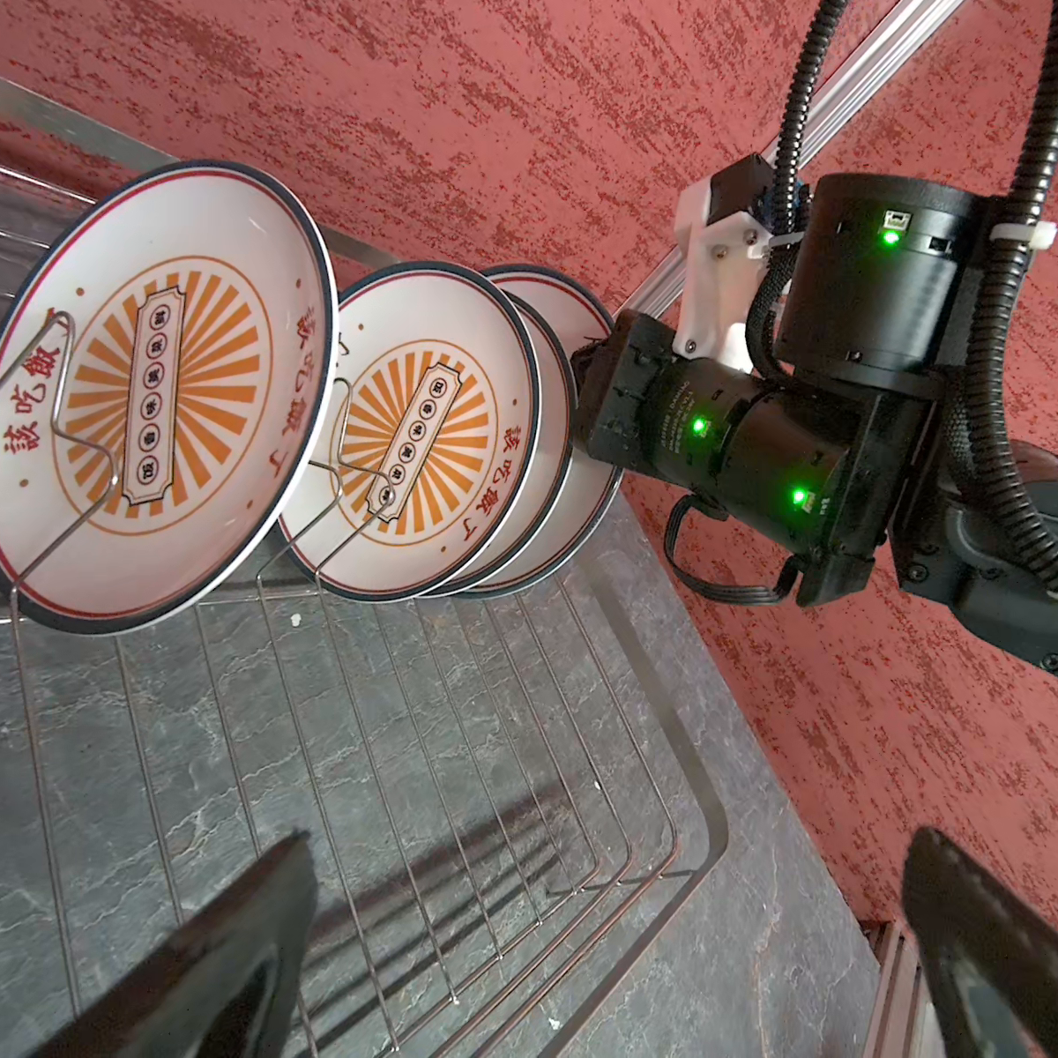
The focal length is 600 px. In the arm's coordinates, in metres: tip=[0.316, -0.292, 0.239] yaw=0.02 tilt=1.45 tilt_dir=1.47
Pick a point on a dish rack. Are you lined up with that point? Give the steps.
Dish rack: at (43, 784)
Where the gripper would land if lowered straight down: below the picture
Error right in the picture: about -0.076 m
Error up in the picture: about 0.082 m
Picture right, in the arm's axes = (cos(yaw), sin(yaw)) = (cos(0.02), sin(0.02)) = (1.000, 0.020)
Picture up, in the arm's axes = (-sin(yaw), cos(yaw)) = (-0.020, 1.000)
Move = error right * picture right + error up * picture up = -0.076 * (1.000, 0.020) + 0.082 * (-0.020, 1.000) = (-0.078, 0.080) m
New position = tip + move = (0.316, -0.292) + (-0.078, 0.080) = (0.238, -0.212) m
Length of the move = sqrt((-0.078)^2 + 0.080^2) = 0.112 m
Lined up (within 0.02 m)? 0.112 >= 0.02, so no
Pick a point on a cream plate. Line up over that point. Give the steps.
Cream plate: at (566, 302)
Where the gripper would land if lowered straight down: below the picture
Error right in the picture: about -0.007 m
Error up in the picture: about 0.310 m
Picture right, in the arm's axes = (cos(yaw), sin(yaw)) = (cos(0.02), sin(0.02)) = (1.000, 0.020)
Picture up, in the arm's axes = (-sin(yaw), cos(yaw)) = (-0.020, 1.000)
Move = error right * picture right + error up * picture up = -0.007 * (1.000, 0.020) + 0.310 * (-0.020, 1.000) = (-0.013, 0.310) m
New position = tip + move = (0.316, -0.292) + (-0.013, 0.310) = (0.303, 0.018) m
Length of the move = sqrt((-0.013)^2 + 0.310^2) = 0.310 m
Lined up before moving (within 0.02 m)? 0.310 >= 0.02, so no
